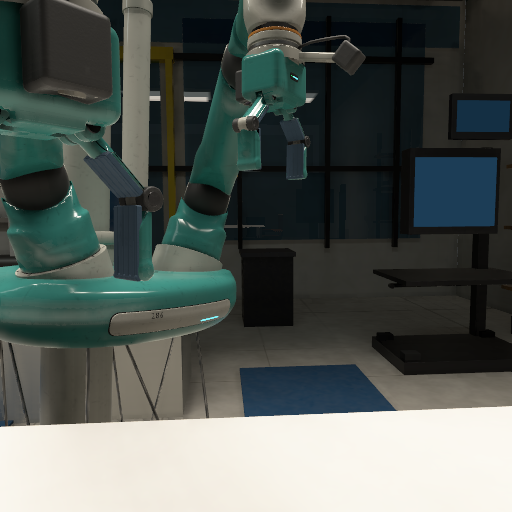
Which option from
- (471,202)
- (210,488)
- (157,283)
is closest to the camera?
(210,488)

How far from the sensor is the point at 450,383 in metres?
2.591

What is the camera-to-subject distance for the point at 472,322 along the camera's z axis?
3.320 meters

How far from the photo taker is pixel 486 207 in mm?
2887

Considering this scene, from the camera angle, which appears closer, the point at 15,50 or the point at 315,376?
the point at 15,50

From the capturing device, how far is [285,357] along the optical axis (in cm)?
308.7

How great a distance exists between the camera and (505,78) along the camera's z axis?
4.388 metres

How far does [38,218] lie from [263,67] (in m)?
0.456

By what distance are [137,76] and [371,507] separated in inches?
32.13

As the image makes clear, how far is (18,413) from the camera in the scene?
2125 millimetres

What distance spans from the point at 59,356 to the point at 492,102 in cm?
268.2

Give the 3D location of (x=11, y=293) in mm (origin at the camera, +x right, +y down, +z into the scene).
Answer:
(-384, 59, 700)

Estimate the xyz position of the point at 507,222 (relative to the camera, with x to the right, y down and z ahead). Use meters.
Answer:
(2.475, -0.330, 4.389)

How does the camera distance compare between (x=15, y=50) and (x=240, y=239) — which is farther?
(x=240, y=239)

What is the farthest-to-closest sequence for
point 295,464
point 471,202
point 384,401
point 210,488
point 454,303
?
point 454,303 → point 471,202 → point 384,401 → point 295,464 → point 210,488

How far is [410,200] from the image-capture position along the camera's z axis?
2856 millimetres

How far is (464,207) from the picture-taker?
9.435 feet

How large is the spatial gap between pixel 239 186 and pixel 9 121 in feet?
15.843

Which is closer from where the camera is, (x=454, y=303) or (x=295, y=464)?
(x=295, y=464)

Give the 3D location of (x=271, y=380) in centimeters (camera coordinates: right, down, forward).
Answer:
(9.1, 72.9, 261.1)

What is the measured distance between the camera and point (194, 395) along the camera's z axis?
2.446 metres

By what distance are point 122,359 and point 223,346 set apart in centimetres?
129.5

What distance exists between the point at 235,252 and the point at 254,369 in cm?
246.9
